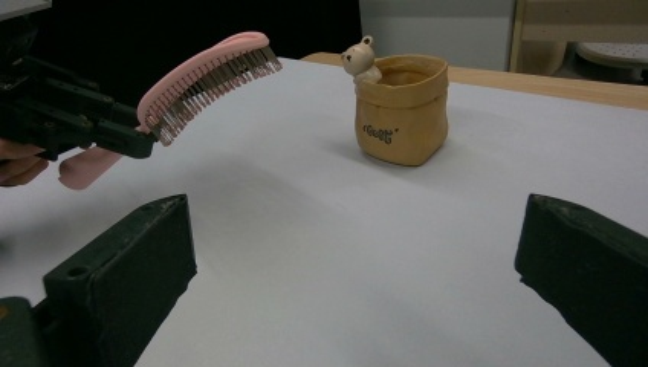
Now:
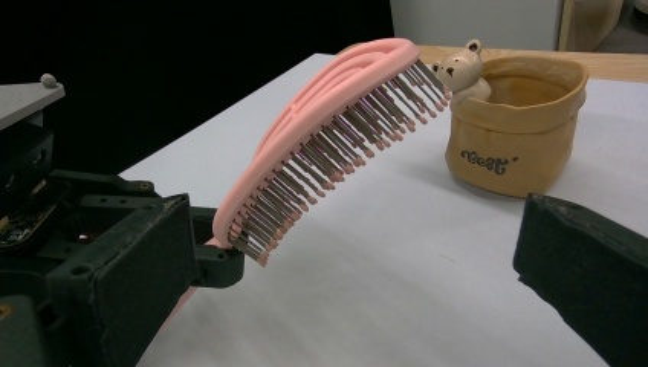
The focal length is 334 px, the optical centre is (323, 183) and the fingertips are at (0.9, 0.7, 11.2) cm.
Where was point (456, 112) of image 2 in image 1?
[358, 93]
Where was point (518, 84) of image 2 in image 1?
[410, 77]
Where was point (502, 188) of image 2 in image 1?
[392, 157]
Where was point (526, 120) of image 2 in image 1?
[399, 96]
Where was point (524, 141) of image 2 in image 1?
[401, 115]
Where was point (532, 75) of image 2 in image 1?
[418, 70]
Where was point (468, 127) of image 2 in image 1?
[365, 105]
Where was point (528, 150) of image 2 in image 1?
[404, 122]
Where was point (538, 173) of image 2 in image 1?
[414, 142]
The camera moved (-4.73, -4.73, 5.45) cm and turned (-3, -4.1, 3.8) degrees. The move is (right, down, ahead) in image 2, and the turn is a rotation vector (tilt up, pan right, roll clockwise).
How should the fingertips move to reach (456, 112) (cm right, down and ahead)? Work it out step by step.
Match in image 1: (358, 93)
Lens distortion: small
With the camera's turn undone = (358, 93) rotated by (3, 4.1, -3.8) degrees = (376, 70)
Shift in x = 376 - 456 = -80 px
Pixels from centre = 376 - 323 = 53 px
Depth = (focal length * move right - pixels from centre * move ahead) / shift = (334 * (-4.73) - 53 * 5.45) / (-80) = (-1579.82 - 288.85) / (-80) = -1868.67 / (-80) = 23.4 cm
Right of the camera = (x - centre x) * depth / focal length = (456 - 323) * 23.4 / 334 = 9.3 cm
Down from the camera = (y - centre y) * depth / focal length = (112 - 183) * 23.4 / 334 = -5.0 cm
From the fingertips = (right, down, depth) - fingertips = (9.3, -5.0, 23.4) - (0.9, 0.7, 11.2) = (8.4, -5.7, 12.2) cm
Is that point where the fingertips would close? no
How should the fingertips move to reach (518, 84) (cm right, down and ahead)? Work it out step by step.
Match in image 1: (410, 77)
Lens distortion: small
With the camera's turn undone = (410, 77) rotated by (3, 4.1, -3.8) degrees = (430, 48)
Shift in x = 430 - 518 = -88 px
Pixels from centre = 430 - 323 = 107 px
Depth = (focal length * move right - pixels from centre * move ahead) / shift = (334 * (-4.73) - 107 * 5.45) / (-88) = (-1579.82 - 583.15) / (-88) = -2162.97 / (-88) = 24.6 cm
Right of the camera ≈ 14.6 cm
Down from the camera ≈ -7.3 cm
From the fingertips = (right, down, depth) - fingertips = (14.6, -7.3, 24.6) - (0.9, 0.7, 11.2) = (13.7, -8.0, 13.4) cm
Is that point where the fingertips would close? no
